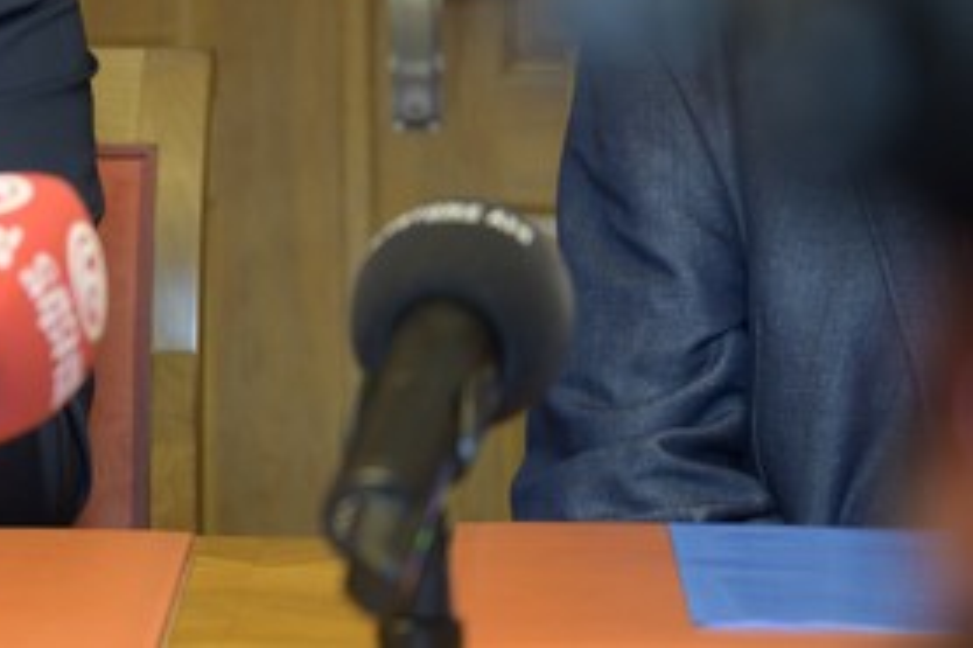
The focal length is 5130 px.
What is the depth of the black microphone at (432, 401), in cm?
119.0
